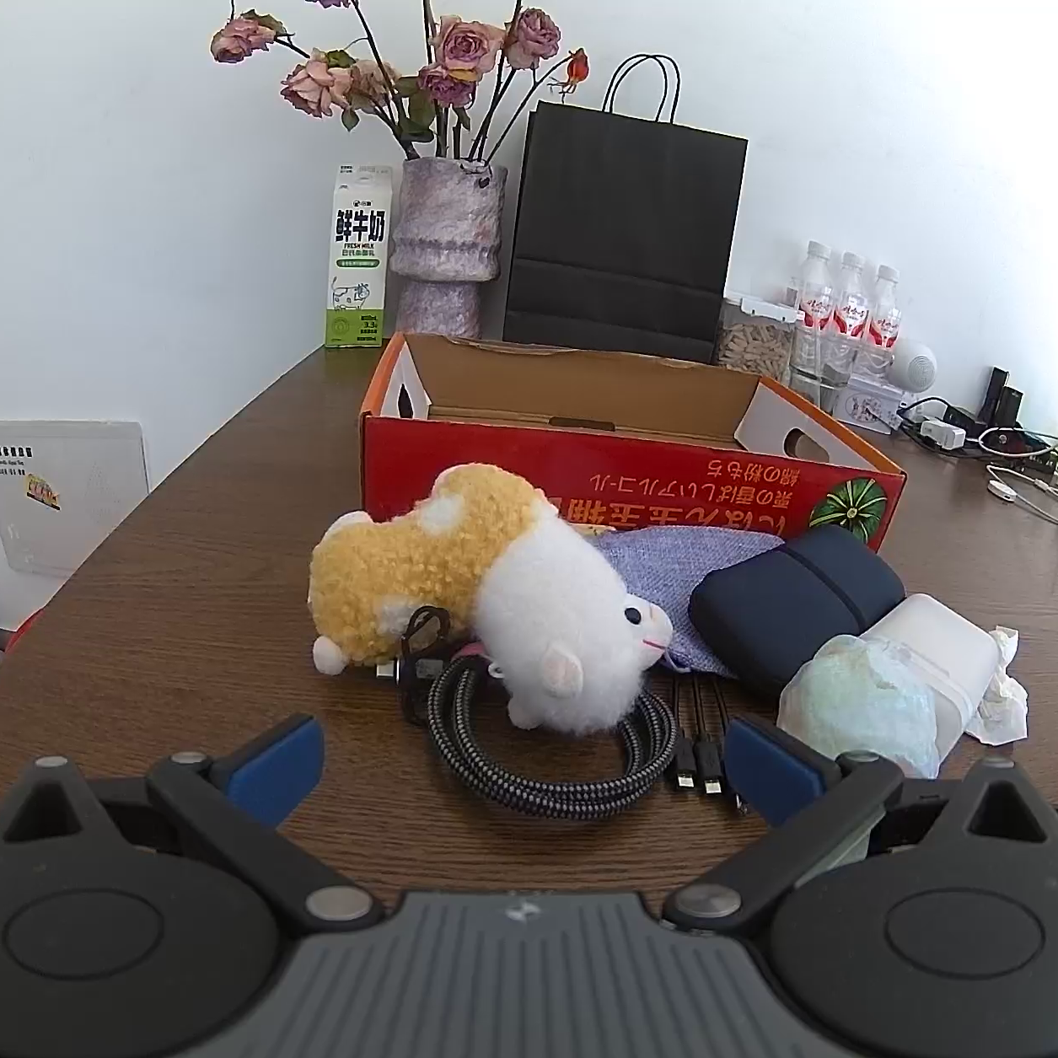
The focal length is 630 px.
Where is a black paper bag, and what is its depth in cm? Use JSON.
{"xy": [625, 218], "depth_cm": 64.1}
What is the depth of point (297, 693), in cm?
23.3
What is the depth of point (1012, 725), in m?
0.241
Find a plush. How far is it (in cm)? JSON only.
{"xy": [486, 550], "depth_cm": 22.5}
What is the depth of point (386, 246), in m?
0.672
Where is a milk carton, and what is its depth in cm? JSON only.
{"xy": [354, 309], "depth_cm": 70.2}
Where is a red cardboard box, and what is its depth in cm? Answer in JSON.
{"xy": [631, 439], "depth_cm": 32.2}
